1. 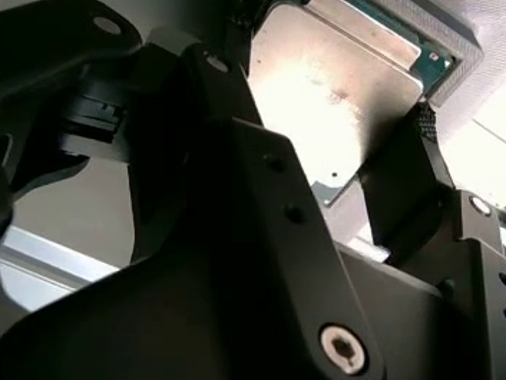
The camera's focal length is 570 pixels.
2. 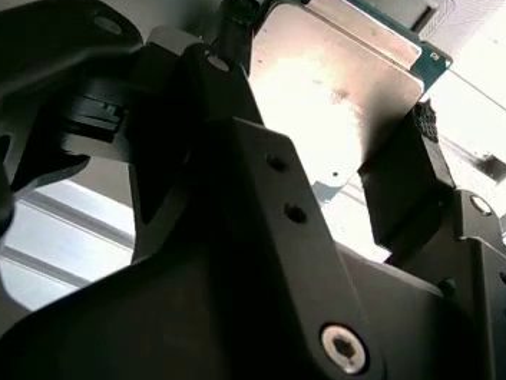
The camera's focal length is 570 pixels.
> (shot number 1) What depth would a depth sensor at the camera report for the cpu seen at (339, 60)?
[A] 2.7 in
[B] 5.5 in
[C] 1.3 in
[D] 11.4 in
[B] 5.5 in
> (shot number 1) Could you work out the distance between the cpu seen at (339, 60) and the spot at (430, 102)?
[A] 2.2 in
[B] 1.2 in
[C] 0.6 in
[B] 1.2 in
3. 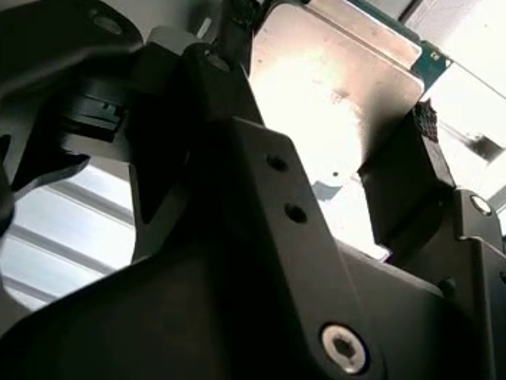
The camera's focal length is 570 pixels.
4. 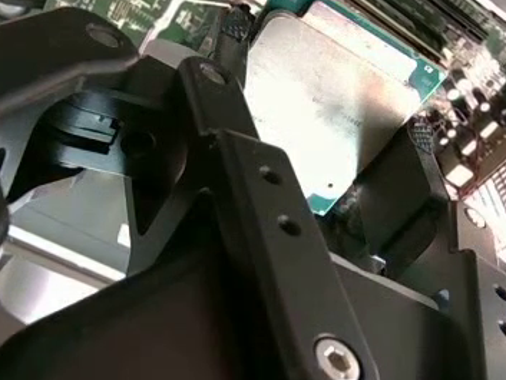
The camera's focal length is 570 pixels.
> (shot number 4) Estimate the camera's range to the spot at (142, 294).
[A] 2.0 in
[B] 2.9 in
[B] 2.9 in
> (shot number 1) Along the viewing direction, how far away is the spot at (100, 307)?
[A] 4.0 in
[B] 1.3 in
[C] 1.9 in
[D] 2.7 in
[D] 2.7 in
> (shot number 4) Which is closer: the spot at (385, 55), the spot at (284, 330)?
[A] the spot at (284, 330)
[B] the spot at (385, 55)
[A] the spot at (284, 330)
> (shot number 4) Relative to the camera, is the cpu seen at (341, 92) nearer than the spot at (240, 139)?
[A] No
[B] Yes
[A] No
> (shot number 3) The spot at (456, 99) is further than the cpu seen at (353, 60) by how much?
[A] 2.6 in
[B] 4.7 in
[A] 2.6 in
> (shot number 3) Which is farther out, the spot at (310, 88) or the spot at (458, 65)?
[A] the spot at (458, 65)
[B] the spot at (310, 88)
[A] the spot at (458, 65)
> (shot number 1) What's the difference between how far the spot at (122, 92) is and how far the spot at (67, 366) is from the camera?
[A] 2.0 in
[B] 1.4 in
[A] 2.0 in
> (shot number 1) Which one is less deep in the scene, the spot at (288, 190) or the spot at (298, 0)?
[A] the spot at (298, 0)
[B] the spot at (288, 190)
[B] the spot at (288, 190)
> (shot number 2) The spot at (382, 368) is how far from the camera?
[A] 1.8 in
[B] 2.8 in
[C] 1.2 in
[B] 2.8 in
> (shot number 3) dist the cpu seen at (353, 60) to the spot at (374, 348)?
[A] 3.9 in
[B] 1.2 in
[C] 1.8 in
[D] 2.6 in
[A] 3.9 in
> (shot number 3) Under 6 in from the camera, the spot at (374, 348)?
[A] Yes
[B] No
[A] Yes
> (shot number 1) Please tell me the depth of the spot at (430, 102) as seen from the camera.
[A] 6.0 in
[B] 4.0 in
[A] 6.0 in
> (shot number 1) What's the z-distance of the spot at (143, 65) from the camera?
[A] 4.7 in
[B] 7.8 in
[A] 4.7 in
